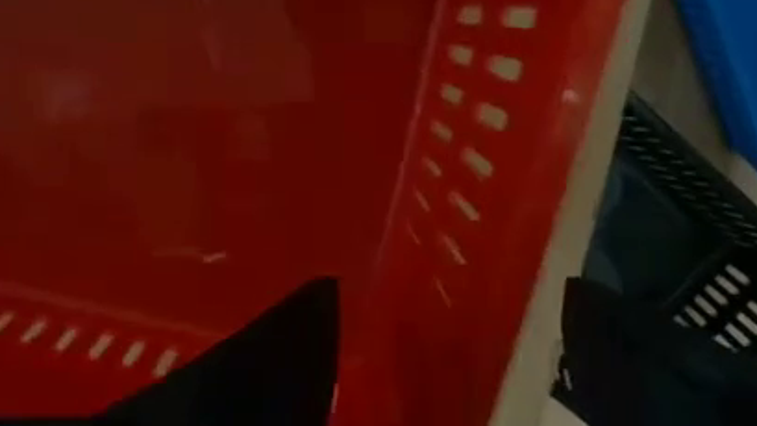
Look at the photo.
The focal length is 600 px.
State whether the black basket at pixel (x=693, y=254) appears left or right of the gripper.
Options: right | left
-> right
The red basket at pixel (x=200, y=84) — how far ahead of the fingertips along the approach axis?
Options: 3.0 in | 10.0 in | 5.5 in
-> 3.0 in
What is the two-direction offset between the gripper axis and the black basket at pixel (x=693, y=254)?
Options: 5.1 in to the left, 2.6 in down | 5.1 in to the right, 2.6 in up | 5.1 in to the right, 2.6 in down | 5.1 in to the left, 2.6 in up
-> 5.1 in to the right, 2.6 in down
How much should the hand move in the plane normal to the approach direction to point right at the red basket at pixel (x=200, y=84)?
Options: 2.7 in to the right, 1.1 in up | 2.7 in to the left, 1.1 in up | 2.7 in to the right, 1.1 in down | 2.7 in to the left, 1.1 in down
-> 2.7 in to the left, 1.1 in up
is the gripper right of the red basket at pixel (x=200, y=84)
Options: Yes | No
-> Yes
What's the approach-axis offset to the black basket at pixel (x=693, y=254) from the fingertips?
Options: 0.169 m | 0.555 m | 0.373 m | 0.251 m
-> 0.169 m
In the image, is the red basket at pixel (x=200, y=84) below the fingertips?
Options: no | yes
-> no
